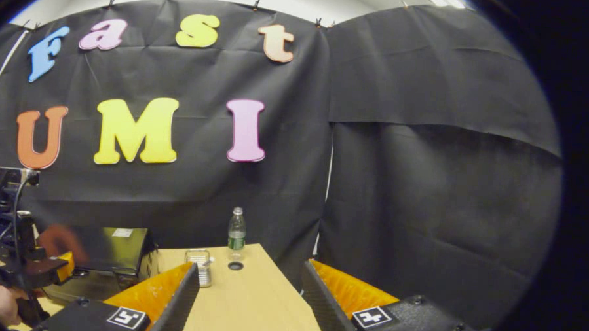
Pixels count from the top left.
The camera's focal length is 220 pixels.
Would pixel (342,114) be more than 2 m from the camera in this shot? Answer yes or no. No.
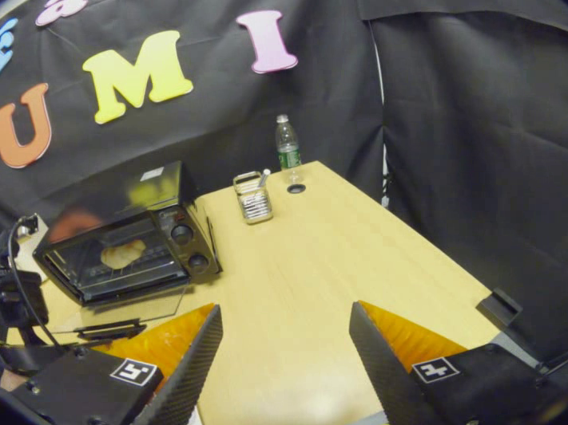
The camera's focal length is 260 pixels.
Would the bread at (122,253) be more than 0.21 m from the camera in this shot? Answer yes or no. Yes.
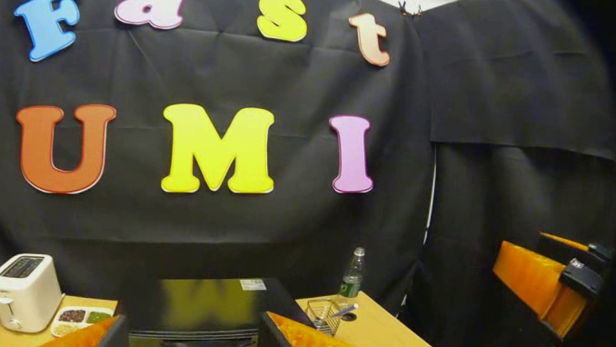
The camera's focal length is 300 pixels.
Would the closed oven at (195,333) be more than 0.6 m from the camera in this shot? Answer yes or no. No.
